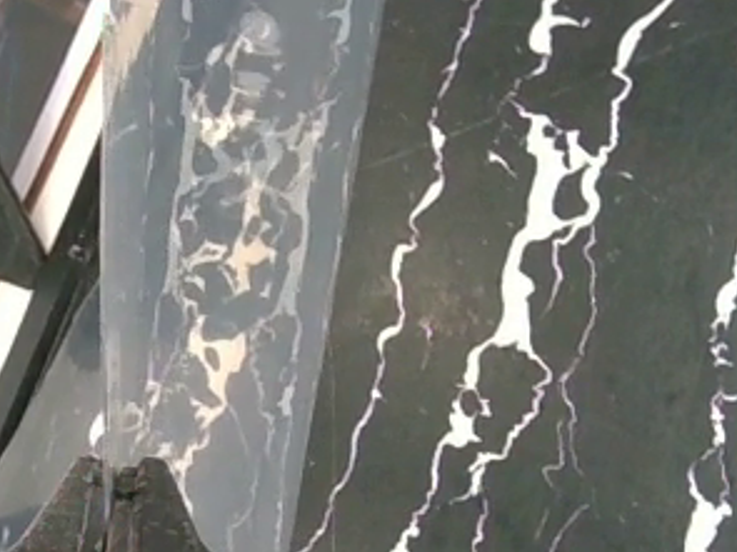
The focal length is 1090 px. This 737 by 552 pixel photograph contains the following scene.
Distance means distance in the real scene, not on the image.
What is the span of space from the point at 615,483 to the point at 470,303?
0.202 feet

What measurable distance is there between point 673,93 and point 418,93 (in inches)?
2.92

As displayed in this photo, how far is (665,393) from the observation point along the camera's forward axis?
26.3cm

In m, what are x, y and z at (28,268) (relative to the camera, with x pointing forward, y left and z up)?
(0.392, 0.127, 0.003)

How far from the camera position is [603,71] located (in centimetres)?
29.6

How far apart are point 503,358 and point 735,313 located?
56 mm

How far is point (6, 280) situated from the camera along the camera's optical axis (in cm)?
41.3

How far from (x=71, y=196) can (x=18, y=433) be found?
92mm

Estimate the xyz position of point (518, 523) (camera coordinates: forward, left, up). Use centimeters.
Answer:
(27.4, -3.6, -6.1)

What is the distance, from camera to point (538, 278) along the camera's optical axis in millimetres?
290

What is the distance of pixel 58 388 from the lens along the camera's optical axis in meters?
0.38

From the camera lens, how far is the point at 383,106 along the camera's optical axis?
334 millimetres

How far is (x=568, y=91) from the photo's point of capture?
0.30 m

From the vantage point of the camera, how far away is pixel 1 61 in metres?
0.46

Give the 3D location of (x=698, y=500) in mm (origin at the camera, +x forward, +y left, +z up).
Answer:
(252, -71, -50)

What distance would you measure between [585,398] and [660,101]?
75 millimetres

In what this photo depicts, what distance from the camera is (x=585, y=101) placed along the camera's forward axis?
0.972ft
